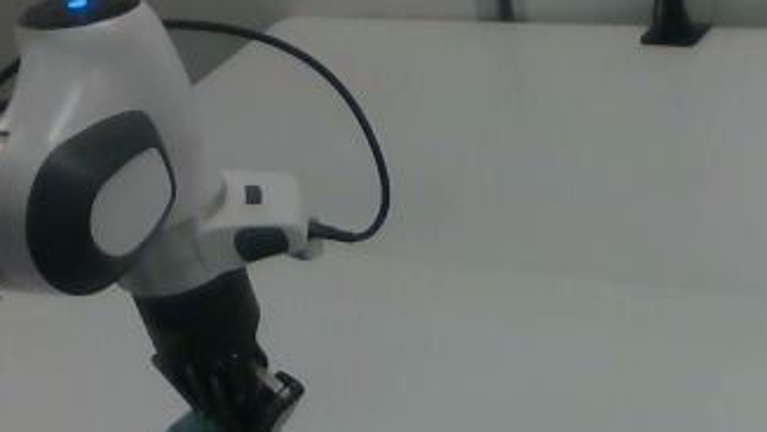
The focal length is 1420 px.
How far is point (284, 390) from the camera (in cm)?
93.5
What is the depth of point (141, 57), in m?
0.795
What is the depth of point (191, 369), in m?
0.958
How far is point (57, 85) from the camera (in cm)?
76.6
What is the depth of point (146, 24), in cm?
79.9
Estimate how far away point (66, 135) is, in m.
0.756
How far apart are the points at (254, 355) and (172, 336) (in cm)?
5.8
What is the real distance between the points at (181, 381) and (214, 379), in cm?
6.2
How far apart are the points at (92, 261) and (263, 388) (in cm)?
20.6
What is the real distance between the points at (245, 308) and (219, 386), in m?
0.061
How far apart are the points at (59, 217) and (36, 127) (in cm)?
5.2
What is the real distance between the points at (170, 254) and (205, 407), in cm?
17.1
